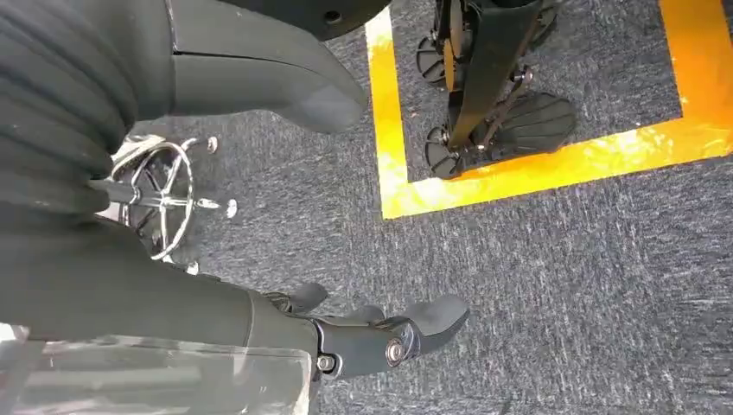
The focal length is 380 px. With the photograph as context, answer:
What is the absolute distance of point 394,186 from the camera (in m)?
0.74

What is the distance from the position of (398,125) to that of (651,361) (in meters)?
0.56

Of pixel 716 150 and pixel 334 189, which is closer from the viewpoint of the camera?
pixel 716 150

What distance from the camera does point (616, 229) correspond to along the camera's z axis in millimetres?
540

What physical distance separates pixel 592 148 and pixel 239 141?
0.83m

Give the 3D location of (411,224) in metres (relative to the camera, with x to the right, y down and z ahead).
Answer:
(0.086, 0.027, 0.716)

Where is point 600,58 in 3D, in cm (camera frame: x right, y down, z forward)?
(36.1, -23.5, 57.2)

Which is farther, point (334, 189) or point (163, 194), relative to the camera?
point (163, 194)

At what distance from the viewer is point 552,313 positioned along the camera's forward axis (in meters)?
0.57

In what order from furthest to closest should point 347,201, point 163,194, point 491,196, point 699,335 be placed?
point 163,194
point 347,201
point 491,196
point 699,335

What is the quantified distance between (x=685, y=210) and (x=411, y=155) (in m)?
0.43

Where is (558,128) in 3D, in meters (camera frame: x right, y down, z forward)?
(0.302, -0.129, 0.586)

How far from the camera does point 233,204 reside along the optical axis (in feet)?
3.25

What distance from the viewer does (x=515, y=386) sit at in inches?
23.09

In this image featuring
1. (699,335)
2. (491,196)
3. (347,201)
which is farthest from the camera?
(347,201)

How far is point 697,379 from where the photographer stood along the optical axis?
47.8cm

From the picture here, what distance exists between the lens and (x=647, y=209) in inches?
20.57

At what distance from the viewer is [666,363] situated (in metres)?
0.49

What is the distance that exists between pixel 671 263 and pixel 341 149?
0.60 meters

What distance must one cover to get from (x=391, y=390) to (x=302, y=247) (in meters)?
0.35

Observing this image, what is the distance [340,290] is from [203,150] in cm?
62.3

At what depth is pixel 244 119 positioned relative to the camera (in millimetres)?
1015

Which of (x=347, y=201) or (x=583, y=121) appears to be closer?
(x=583, y=121)
